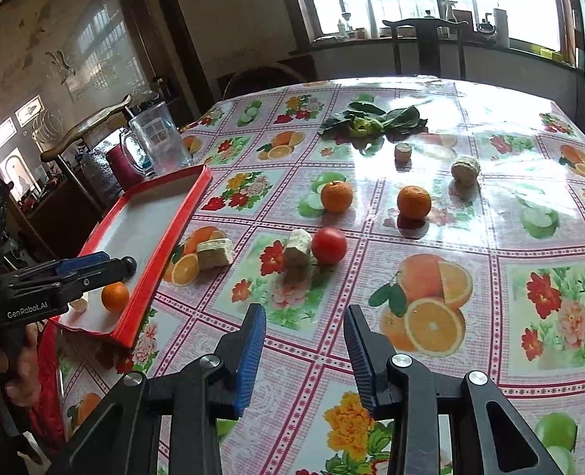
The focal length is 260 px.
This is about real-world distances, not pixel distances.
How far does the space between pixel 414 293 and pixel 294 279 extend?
0.103 meters

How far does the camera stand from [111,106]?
0.752 meters

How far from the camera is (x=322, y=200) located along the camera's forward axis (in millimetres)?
275

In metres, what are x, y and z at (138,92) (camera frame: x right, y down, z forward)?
(-0.960, -0.901, 1.257)

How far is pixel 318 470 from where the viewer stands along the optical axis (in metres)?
0.114

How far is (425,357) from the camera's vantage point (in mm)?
149

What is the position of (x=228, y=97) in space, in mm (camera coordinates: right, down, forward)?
(-500, -1078, 1797)

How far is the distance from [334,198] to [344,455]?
0.742ft

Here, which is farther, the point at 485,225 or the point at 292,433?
the point at 485,225

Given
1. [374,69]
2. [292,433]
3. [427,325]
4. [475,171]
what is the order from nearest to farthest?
1. [292,433]
2. [427,325]
3. [475,171]
4. [374,69]

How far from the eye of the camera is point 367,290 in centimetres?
20.1

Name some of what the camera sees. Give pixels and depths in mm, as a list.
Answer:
- orange (115, 298): 239 mm
- tomato (328, 246): 217 mm
- tray (167, 240): 289 mm
- tangerines (337, 197): 263 mm
- greens (373, 122): 354 mm

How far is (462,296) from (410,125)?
0.288 meters

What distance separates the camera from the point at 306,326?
0.632 feet

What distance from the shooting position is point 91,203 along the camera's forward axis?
2.285 ft

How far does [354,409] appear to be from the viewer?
139 millimetres

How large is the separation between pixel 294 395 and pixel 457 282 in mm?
151

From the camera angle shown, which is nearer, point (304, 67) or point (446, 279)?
point (446, 279)
